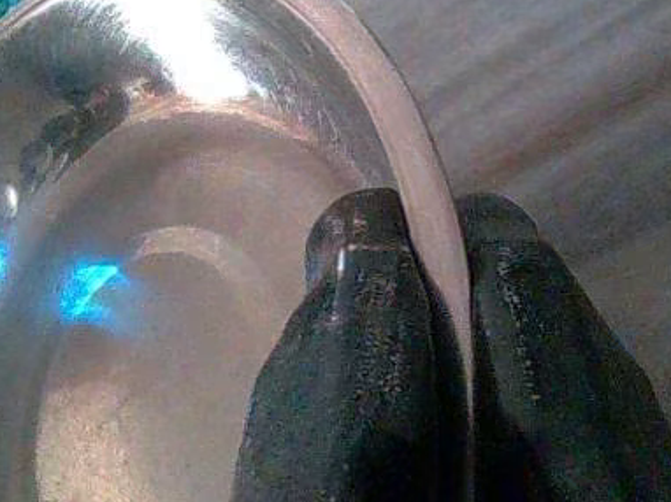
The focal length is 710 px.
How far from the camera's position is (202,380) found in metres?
0.14

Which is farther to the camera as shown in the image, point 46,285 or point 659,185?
point 46,285

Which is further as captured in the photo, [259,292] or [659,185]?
[259,292]

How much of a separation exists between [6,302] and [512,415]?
0.15m

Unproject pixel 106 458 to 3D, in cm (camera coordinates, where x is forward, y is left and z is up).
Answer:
(14.9, 4.6, -4.2)

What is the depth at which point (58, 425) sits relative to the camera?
0.16m

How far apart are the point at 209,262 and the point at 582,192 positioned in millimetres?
75

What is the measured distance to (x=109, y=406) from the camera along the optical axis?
153 mm

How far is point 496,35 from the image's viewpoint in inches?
5.74

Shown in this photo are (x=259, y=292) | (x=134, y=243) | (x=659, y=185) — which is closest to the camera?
(x=659, y=185)

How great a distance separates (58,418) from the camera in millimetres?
161

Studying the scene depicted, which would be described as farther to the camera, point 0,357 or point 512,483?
point 0,357

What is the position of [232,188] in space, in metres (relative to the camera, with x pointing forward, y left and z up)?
(0.146, 0.021, 0.013)

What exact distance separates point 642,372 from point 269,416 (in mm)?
36

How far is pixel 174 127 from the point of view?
0.513 ft

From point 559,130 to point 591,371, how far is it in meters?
0.07

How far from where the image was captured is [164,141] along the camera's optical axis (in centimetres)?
15.8

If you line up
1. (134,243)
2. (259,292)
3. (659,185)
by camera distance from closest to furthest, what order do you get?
1. (659,185)
2. (259,292)
3. (134,243)

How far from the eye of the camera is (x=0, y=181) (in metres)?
0.17

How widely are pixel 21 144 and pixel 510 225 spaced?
132mm

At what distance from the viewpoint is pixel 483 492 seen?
0.07 metres

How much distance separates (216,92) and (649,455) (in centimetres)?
11.0

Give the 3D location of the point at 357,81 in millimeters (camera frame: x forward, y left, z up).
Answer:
(91, -3, 22)
